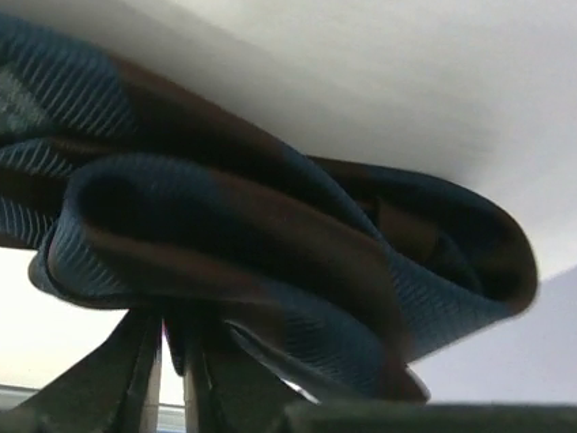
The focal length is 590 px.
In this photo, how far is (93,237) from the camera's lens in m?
0.097

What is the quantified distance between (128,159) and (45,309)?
120 mm

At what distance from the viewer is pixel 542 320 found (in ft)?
0.711

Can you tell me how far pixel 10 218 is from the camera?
0.346 ft

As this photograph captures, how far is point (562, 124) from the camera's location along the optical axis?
11.7 centimetres

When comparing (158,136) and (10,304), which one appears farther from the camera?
(10,304)

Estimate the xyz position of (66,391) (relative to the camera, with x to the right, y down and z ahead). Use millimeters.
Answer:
(-31, 25, 79)

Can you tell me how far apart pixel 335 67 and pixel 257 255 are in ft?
0.116

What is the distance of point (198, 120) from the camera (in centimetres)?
9.4

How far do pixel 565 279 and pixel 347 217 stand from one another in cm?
10.5

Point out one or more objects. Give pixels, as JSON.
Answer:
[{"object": "dark tie", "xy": [263, 232]}]

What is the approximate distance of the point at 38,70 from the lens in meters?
0.081

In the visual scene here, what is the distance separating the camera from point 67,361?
90 millimetres

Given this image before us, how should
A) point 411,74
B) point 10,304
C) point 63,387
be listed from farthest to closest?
point 10,304
point 411,74
point 63,387

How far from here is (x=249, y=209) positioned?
10.2 cm

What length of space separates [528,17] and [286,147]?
0.133 ft

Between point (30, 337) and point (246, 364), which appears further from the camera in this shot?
point (30, 337)

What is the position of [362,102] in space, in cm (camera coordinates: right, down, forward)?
(1.2, -2.0, 10.7)
